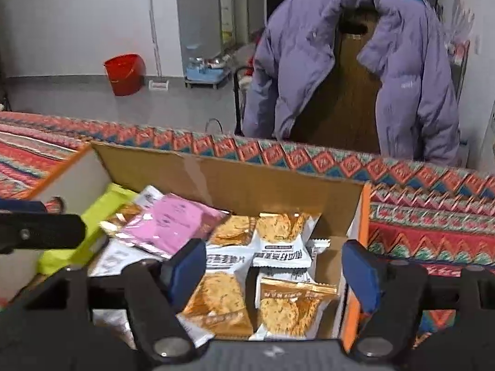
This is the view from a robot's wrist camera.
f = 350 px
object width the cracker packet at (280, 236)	4.9 cm
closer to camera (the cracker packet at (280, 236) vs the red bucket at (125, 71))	The cracker packet
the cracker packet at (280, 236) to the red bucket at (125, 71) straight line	273.9 cm
